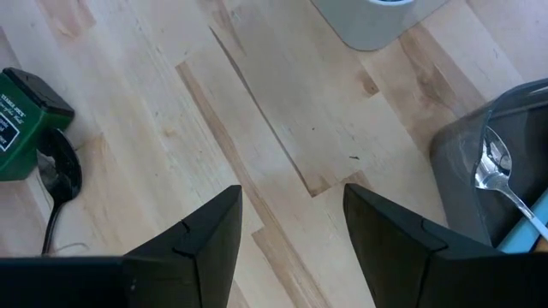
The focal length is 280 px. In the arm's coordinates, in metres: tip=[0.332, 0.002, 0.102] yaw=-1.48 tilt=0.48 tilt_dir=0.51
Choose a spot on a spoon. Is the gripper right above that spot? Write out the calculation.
Spoon: pixel (493, 170)
Where the gripper would land: (315, 186)
Error right in the image ≈ 0.118 m
Error up in the image ≈ 0.012 m
Image right, in the arm's axes = (cos(yaw), sin(yaw)) = (cos(-1.48), sin(-1.48)) = (0.091, -0.996)
Image up, in the arm's axes = (-sin(yaw), cos(yaw)) = (0.996, 0.091)
Move = error right × image right + error up × image up = 0.118 × (0.091, -0.996) + 0.012 × (0.996, 0.091) = (0.023, -0.116) m
Target = tip + move = (0.332, 0.002) + (0.023, -0.116) = (0.355, -0.114) m
Distance to move = √(0.023² + (-0.116)²) = 0.118 m
Lined up (within 0.02 m)? 0.118 ≥ 0.02, so no
